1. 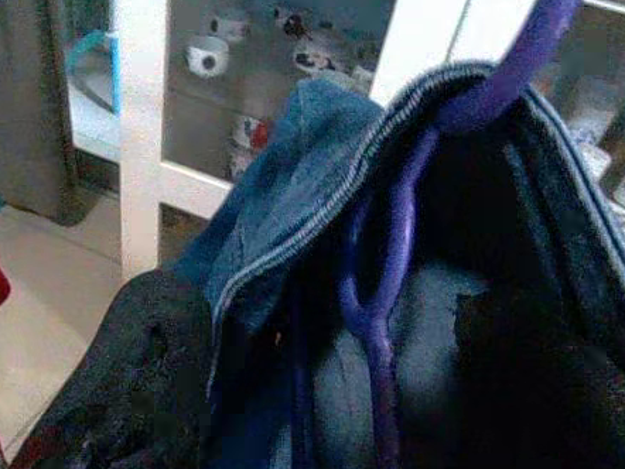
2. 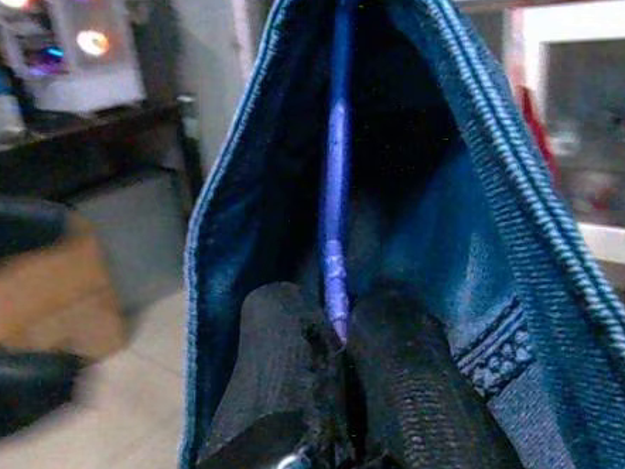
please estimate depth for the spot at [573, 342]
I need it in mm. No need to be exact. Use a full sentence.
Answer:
The spot at [573, 342] appears at a camera distance of 75 mm.
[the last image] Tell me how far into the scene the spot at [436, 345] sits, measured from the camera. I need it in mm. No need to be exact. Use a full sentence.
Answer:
The scene depth at the spot at [436, 345] is 72 mm.
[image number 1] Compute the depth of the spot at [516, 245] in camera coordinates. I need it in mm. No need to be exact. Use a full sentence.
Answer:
Relative to the camera, the spot at [516, 245] sits at a depth of 98 mm.
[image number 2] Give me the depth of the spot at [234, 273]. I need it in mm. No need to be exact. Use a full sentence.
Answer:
The camera sees the spot at [234, 273] at a depth of 125 mm.
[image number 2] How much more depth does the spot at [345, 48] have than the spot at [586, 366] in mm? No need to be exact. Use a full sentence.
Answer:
The range offset of the spot at [345, 48] beyond the spot at [586, 366] is 37 mm.
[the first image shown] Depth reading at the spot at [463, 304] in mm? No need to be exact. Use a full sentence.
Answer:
The spot at [463, 304] lies at roughly 102 mm from the camera.
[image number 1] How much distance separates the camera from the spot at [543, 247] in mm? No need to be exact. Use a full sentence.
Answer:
The camera sees the spot at [543, 247] at a depth of 92 mm.
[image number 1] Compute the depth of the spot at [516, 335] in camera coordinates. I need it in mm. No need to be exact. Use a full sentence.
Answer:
Measured from the camera, the spot at [516, 335] is 85 mm away.
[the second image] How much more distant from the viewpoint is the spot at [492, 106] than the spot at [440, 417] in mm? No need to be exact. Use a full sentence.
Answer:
The distance from the camera to the spot at [492, 106] exceeds that to the spot at [440, 417] by 21 mm.
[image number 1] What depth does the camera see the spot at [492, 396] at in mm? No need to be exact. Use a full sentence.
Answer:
The scene depth at the spot at [492, 396] is 89 mm.
